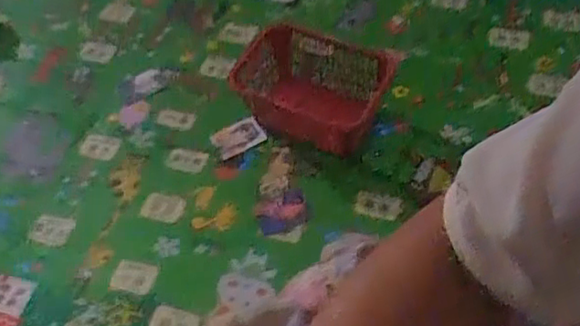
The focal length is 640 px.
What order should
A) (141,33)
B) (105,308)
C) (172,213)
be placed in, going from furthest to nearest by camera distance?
(141,33), (172,213), (105,308)

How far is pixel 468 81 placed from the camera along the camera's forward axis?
113.5 cm

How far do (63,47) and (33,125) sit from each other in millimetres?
150

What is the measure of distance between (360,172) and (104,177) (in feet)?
1.354

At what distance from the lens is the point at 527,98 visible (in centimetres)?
108.4

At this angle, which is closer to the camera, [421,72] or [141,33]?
[421,72]

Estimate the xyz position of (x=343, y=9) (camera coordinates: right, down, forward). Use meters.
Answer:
(0.106, -0.302, 1.261)

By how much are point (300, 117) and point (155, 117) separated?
24.6 centimetres

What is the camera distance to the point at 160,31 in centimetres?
133.6

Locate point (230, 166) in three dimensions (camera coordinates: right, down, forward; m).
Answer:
(-0.097, 0.006, 1.045)

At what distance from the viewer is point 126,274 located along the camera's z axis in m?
0.926

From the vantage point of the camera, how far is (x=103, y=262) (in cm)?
95.1

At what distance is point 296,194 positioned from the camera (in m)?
1.015

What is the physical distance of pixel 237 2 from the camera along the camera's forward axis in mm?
1381

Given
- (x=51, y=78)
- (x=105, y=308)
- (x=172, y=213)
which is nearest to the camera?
(x=105, y=308)

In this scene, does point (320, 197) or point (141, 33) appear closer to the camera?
point (320, 197)

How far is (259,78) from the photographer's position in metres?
1.101

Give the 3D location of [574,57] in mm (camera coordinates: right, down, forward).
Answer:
(503, -185, 1128)

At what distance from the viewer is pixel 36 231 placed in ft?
3.196

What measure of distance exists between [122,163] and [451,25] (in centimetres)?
64.5

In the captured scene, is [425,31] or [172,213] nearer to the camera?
[172,213]

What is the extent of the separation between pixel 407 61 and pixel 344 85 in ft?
0.400

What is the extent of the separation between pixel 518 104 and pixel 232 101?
487mm
